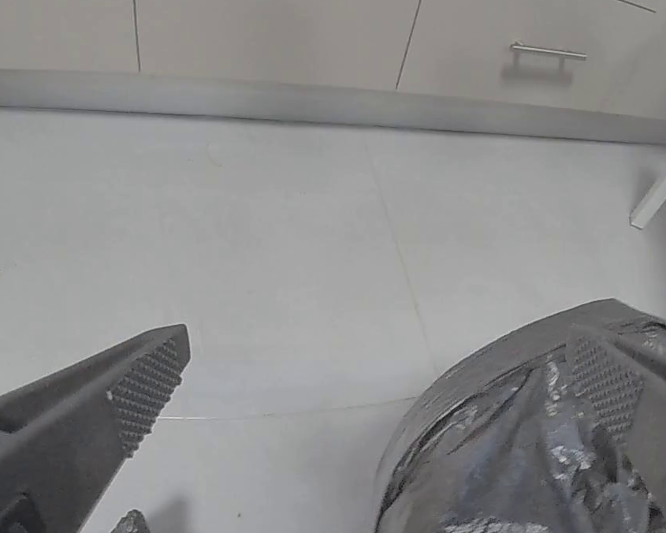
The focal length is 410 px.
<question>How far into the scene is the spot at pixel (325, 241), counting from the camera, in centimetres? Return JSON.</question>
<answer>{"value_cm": 52.7}</answer>
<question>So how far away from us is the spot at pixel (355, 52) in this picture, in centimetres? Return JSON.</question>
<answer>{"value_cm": 51.0}</answer>
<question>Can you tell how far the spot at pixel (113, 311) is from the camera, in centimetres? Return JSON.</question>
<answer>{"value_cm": 42.4}</answer>
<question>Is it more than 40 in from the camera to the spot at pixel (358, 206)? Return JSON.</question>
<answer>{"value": false}</answer>
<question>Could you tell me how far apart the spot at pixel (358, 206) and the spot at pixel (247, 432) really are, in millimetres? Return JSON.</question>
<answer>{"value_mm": 325}</answer>
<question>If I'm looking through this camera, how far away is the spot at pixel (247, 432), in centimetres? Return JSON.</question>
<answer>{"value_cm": 38.2}</answer>
